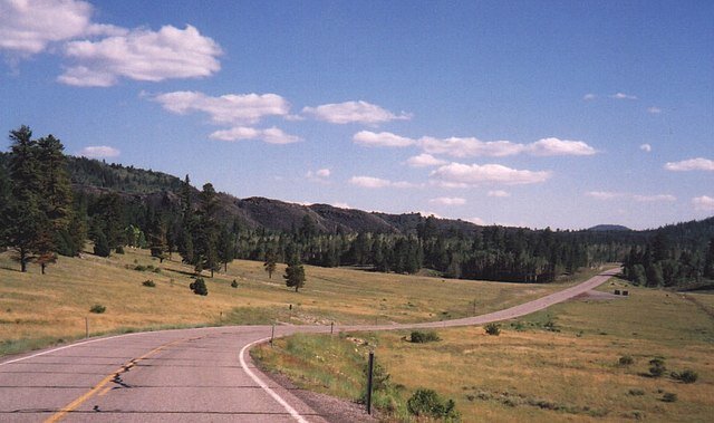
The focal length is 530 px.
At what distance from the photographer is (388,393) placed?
21547 mm

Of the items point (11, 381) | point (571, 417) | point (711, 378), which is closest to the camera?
point (11, 381)

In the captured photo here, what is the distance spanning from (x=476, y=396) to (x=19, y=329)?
1080 inches

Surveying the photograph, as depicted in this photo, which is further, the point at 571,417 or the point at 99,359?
the point at 571,417

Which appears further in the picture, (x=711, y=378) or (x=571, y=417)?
(x=711, y=378)

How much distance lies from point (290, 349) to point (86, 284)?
38.4 metres

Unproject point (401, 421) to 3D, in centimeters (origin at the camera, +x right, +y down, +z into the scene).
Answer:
(87, 414, 1041)

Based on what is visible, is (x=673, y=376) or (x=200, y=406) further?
(x=673, y=376)

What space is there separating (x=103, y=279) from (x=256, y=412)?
6173cm

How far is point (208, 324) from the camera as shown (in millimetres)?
43125

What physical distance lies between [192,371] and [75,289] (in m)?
43.3

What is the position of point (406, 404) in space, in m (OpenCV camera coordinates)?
(1.64, 6.38, 17.42)

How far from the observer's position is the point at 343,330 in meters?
50.5

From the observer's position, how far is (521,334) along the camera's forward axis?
211 ft

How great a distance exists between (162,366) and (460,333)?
4877cm

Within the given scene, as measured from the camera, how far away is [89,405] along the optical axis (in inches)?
392

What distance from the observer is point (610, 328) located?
76.9 metres

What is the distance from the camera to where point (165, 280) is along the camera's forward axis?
74.2 meters

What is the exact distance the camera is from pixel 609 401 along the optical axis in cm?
3130

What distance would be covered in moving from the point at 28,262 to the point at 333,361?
50.2 metres

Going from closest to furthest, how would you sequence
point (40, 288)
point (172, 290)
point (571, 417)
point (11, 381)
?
point (11, 381), point (571, 417), point (40, 288), point (172, 290)

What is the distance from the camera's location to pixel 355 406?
11.7 meters

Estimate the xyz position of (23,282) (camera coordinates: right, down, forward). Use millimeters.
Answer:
(-31768, 6811, 50312)
